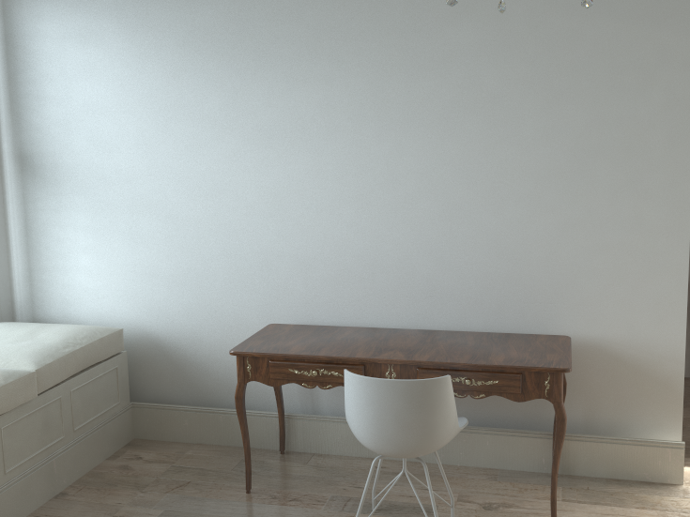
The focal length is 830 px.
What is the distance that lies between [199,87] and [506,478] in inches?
94.1

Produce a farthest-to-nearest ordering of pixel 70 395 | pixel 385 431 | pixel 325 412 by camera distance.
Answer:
pixel 325 412 → pixel 70 395 → pixel 385 431

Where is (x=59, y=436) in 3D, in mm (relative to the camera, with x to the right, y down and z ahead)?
(-1304, 815, 3781)

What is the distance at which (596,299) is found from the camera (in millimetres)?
3808

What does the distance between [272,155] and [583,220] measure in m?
1.50

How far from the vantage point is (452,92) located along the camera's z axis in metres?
3.83

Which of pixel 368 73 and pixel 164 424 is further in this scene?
pixel 164 424

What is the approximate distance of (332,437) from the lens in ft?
13.6

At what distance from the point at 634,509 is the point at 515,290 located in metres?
1.07

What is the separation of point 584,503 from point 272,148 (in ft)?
7.10

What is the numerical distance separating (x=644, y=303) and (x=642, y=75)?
1.00 m

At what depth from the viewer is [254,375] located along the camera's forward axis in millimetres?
3623

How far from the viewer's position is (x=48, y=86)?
4.35m

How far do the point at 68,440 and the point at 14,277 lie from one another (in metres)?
1.18

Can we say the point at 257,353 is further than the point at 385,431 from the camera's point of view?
Yes

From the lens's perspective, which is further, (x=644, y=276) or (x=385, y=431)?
(x=644, y=276)

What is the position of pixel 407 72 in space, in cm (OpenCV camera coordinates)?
(29, -86, 387)

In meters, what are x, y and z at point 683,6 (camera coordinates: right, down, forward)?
(1.43, -1.06, 3.54)

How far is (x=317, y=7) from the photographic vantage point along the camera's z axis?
12.9 ft

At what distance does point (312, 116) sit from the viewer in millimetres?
4013

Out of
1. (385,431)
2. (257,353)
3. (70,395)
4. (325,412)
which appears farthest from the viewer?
(325,412)

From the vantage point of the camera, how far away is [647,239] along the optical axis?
3714 millimetres

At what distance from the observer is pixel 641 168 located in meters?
3.67
